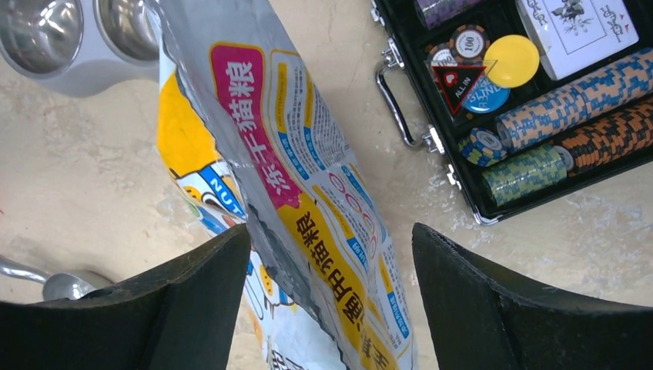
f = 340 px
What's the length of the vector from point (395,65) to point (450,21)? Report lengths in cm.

~6.8 cm

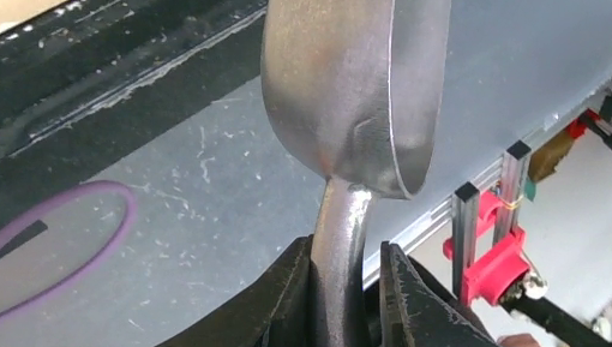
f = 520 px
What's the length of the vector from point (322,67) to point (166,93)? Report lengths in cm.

~26.6 cm

